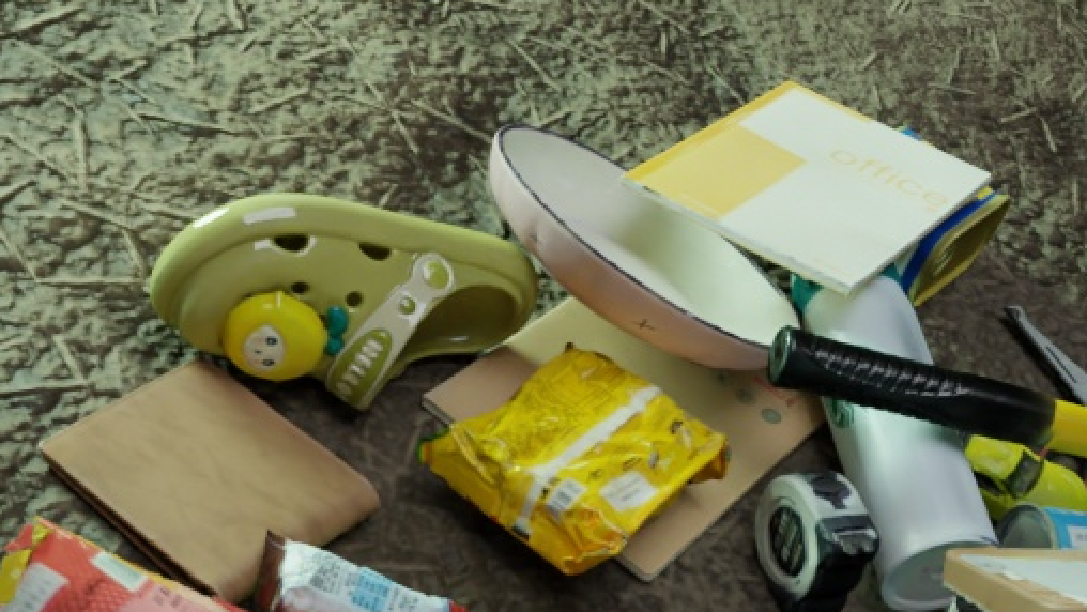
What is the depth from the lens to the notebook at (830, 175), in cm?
111.9
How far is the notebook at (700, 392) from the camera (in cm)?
104.0
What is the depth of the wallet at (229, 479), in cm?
88.2
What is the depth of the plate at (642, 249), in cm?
103.6
